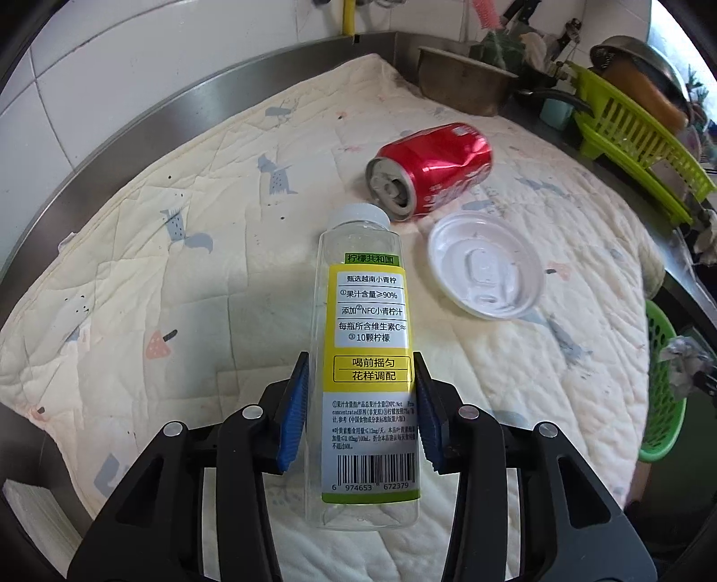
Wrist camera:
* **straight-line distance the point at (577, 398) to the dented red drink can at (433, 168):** 202 mm
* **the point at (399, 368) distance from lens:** 102 mm
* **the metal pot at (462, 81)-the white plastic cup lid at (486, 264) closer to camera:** The white plastic cup lid
